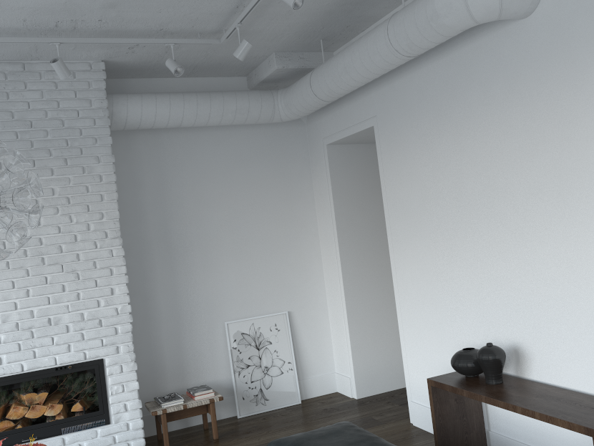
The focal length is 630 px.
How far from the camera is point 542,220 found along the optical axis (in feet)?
11.7

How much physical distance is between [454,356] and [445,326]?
1.82 ft

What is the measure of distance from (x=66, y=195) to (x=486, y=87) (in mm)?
3249

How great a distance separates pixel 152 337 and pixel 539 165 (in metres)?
3.73

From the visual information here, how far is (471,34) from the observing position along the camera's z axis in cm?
395

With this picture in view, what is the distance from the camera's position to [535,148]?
3555 mm

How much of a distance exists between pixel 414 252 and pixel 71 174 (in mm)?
2749

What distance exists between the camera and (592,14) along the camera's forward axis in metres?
3.10

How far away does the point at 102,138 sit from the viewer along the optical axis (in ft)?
16.8

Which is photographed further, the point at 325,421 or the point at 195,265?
the point at 195,265

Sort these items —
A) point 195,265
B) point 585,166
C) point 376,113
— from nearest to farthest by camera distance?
point 585,166 → point 376,113 → point 195,265

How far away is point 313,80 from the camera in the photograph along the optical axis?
16.9ft

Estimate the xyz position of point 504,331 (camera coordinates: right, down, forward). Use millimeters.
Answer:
(1303, 679, 3984)

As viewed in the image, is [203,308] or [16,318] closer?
[16,318]

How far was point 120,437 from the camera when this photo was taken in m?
5.06

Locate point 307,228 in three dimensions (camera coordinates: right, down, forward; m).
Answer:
(0.11, 0.06, 6.40)

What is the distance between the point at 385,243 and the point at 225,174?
5.59 ft

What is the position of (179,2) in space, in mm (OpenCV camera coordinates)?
(-766, -1434, 4108)

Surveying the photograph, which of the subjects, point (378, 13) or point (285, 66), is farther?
point (285, 66)

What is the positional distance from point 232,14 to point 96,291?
238 centimetres

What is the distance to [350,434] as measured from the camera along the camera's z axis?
143 inches

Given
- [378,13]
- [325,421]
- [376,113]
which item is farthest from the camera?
[325,421]

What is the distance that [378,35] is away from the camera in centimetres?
414
